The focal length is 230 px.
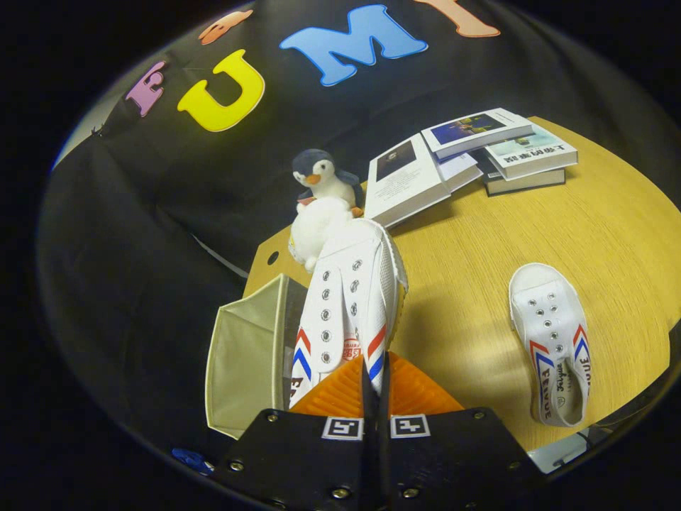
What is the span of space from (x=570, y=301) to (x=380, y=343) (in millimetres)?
227

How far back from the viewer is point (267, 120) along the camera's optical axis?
2.016ft

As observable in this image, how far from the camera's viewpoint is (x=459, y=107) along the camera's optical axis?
0.522 meters

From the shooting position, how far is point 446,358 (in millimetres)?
258

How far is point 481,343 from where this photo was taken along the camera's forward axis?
0.787 ft

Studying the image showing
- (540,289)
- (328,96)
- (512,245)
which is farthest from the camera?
(328,96)

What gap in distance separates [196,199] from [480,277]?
3.397 ft

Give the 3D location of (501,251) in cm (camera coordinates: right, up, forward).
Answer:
(24.2, 0.9, 29.2)

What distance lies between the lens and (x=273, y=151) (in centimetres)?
70.6

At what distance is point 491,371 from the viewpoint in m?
0.208

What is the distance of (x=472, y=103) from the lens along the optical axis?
1.620ft

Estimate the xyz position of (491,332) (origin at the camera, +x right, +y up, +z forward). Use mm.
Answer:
(192, -114, 238)

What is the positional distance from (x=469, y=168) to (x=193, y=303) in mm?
1107

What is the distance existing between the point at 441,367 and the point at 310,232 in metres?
0.381

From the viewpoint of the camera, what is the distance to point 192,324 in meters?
0.817

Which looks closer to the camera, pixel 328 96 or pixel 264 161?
pixel 328 96

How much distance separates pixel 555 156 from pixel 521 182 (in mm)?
96

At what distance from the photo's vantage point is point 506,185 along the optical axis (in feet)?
1.069

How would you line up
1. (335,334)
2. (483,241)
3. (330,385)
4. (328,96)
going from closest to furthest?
1. (330,385)
2. (335,334)
3. (483,241)
4. (328,96)

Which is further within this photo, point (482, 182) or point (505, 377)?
point (482, 182)

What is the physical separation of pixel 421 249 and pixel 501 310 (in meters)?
0.190

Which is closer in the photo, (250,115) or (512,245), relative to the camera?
(512,245)

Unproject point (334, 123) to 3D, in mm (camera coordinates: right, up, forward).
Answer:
(-37, 479, 632)
